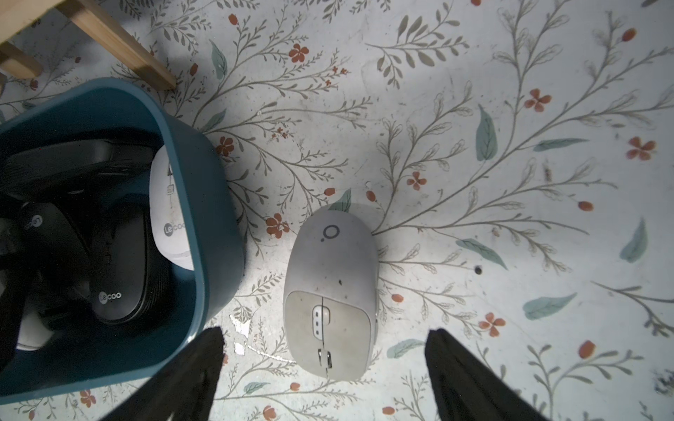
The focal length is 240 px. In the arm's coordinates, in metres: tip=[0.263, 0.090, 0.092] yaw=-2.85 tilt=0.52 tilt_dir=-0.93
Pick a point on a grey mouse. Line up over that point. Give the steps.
Grey mouse: at (330, 291)
Where the gripper would land: (343, 300)
Gap right in the image: about -0.009 m
Gap up in the image: about 0.004 m
Image right, in the arm's axes = (cos(yaw), sin(yaw)) = (cos(-2.85), sin(-2.85)) = (-0.958, -0.287)
Image up, in the arm's axes = (-sin(yaw), cos(yaw)) = (0.287, -0.958)
Move = gap right * image right + gap up * image up = -0.009 * (-0.958, -0.287) + 0.004 * (0.287, -0.958) = (0.010, -0.001) m
Target = tip + move = (0.263, 0.090) + (0.010, -0.001) = (0.273, 0.089) m
Distance to move = sqrt(0.010^2 + (-0.001)^2) = 0.010 m
Lined up to begin with (within 0.02 m)? 0.010 < 0.02, so yes
